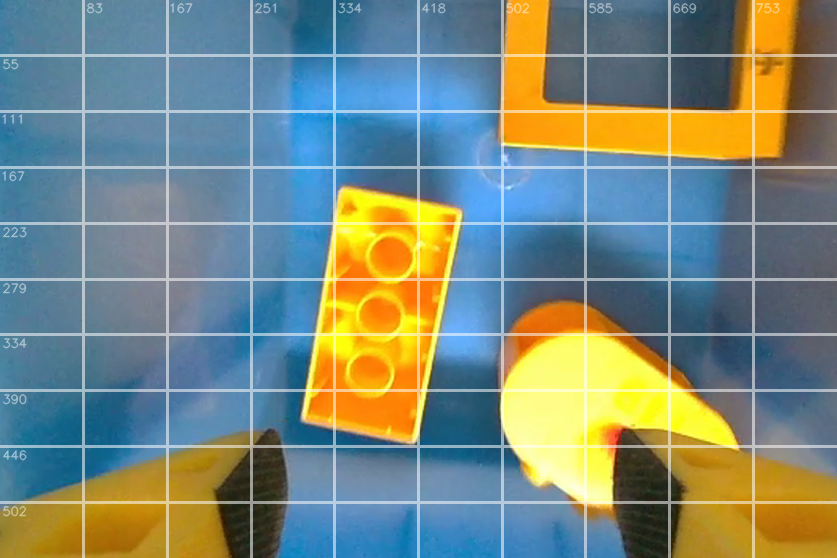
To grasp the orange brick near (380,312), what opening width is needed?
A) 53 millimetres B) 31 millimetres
B

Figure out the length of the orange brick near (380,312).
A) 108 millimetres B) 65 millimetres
B

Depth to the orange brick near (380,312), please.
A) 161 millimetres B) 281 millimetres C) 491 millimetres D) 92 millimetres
A

